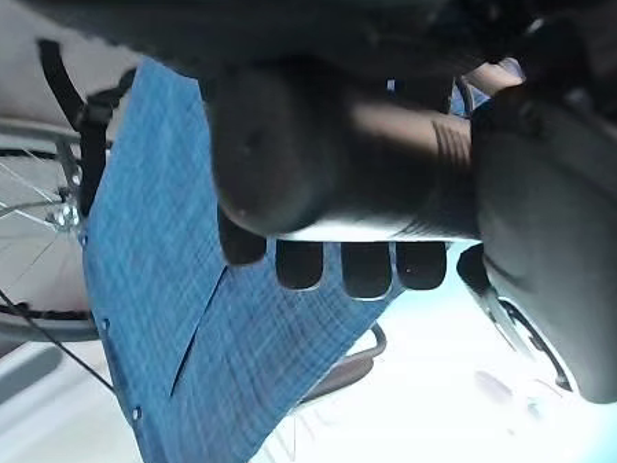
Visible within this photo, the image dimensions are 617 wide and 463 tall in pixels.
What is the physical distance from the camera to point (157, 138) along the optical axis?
439mm

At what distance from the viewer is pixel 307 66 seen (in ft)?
0.231

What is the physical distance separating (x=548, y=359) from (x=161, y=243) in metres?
0.405

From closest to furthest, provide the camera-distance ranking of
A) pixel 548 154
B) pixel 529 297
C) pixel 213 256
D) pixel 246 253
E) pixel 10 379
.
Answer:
pixel 548 154 < pixel 529 297 < pixel 246 253 < pixel 213 256 < pixel 10 379

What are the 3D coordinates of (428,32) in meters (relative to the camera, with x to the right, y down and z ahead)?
(0.017, -0.029, 0.059)

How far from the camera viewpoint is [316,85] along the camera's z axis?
0.234ft

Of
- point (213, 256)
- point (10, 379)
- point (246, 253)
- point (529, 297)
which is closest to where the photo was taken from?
point (529, 297)

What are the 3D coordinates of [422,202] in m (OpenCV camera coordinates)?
(0.024, -0.006, 0.087)

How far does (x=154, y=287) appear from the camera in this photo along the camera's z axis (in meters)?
0.450

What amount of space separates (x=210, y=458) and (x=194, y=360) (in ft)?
0.258

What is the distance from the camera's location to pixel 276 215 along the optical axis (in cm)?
7.8

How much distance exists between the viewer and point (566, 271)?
6.6 centimetres

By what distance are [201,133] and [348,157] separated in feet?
1.029

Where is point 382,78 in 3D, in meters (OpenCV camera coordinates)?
(0.014, -0.028, 0.076)

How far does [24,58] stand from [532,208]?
2.709ft

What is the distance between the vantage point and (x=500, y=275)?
0.085 m

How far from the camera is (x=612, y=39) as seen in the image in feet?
0.160

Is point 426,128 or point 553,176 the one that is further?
point 426,128

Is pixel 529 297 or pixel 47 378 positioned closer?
pixel 529 297

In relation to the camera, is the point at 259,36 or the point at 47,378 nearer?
the point at 259,36

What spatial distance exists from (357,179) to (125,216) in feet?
1.634

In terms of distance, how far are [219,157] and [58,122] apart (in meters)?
0.836

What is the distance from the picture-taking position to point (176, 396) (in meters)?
0.401
